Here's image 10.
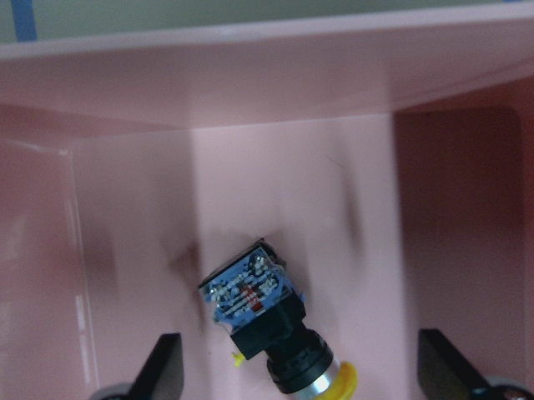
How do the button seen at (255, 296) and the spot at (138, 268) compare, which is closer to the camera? the button seen at (255, 296)
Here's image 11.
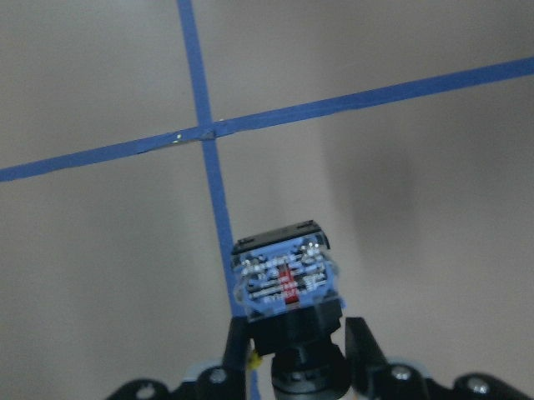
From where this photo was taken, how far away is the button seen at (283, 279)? 13.7 cm
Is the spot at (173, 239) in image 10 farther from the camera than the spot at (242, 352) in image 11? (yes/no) yes
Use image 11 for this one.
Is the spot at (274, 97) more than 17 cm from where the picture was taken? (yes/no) yes
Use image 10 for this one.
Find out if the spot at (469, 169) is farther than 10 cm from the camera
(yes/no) yes
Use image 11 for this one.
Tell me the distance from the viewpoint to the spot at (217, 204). 25.9 cm
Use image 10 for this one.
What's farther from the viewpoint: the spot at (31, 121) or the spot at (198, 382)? the spot at (198, 382)
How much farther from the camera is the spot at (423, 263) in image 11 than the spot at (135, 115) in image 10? 7.5 cm
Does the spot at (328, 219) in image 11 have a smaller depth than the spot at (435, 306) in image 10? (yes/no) no
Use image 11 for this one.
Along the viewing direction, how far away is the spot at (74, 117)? 27.4 cm
